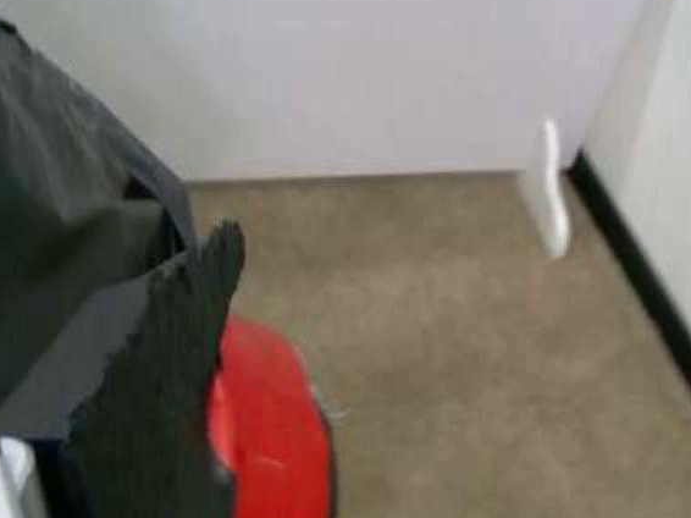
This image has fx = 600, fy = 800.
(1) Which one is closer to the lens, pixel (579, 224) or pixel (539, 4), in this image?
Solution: pixel (539, 4)
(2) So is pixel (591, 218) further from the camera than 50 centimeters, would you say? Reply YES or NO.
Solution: YES
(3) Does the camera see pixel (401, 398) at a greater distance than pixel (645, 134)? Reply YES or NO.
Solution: NO
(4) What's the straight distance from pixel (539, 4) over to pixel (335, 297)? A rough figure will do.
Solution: 42 centimeters
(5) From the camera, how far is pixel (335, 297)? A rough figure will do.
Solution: 83 centimeters
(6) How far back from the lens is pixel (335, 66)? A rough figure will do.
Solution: 79 centimeters
